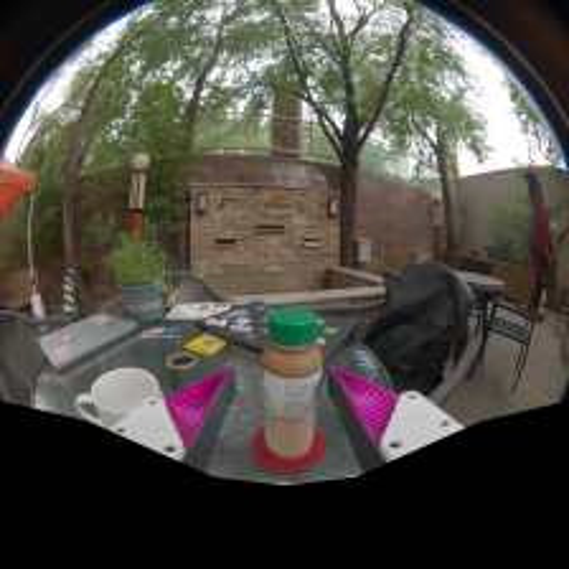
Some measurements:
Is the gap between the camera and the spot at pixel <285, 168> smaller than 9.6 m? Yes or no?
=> Yes.
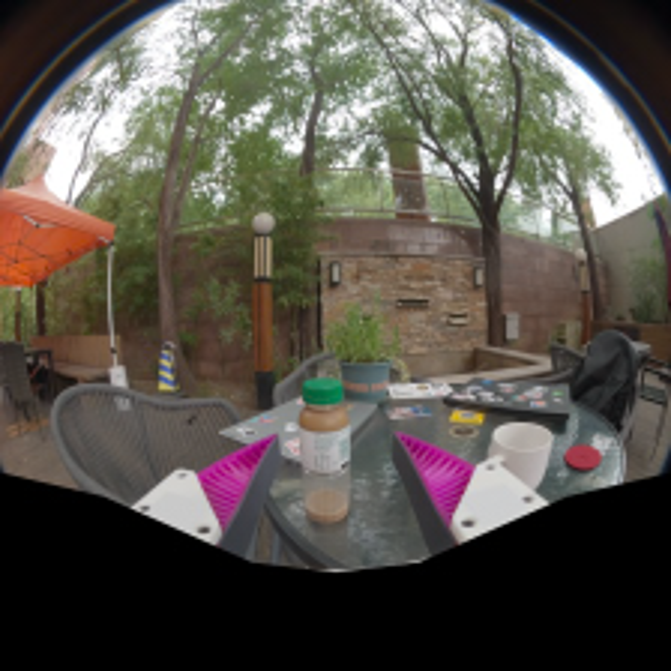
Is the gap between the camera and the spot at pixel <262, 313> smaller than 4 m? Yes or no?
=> Yes.
